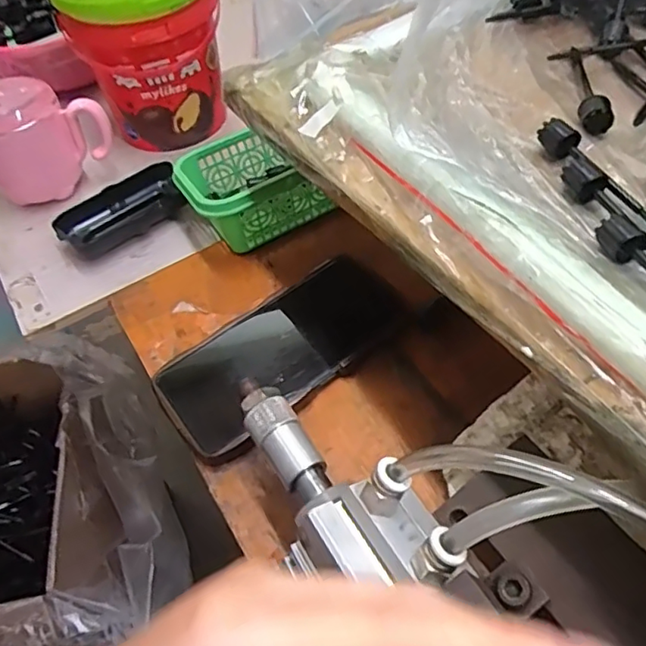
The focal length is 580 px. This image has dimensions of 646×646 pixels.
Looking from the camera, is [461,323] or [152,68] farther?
[152,68]

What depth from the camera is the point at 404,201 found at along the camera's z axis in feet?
0.887

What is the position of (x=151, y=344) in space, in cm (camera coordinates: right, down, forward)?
(-12.0, 1.4, 41.1)

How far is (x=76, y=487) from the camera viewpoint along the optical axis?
0.672 m

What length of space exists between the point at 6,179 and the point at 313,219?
267 millimetres

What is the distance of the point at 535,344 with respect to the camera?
0.217 metres

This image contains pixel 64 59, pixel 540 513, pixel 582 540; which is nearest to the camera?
pixel 540 513

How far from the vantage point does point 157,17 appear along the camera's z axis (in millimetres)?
446

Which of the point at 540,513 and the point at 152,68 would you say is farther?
the point at 152,68

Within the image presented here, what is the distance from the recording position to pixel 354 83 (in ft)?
1.046

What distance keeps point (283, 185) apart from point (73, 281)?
0.187m

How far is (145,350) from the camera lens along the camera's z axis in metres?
0.406

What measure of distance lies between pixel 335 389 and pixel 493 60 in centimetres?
21.8

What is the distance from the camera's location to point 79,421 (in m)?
0.694

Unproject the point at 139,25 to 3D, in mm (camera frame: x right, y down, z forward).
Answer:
(-144, -235, 446)

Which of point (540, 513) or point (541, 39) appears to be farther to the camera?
point (541, 39)

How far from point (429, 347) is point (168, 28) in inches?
12.90

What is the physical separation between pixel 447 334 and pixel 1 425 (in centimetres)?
67.0

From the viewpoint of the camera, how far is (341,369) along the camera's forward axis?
1.221 ft

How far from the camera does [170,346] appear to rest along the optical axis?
0.410 m

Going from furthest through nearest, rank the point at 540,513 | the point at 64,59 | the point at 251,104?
the point at 64,59 > the point at 251,104 > the point at 540,513

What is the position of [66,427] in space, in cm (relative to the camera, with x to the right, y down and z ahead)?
(-30.1, 12.1, 69.0)

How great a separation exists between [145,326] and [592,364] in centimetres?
31.3
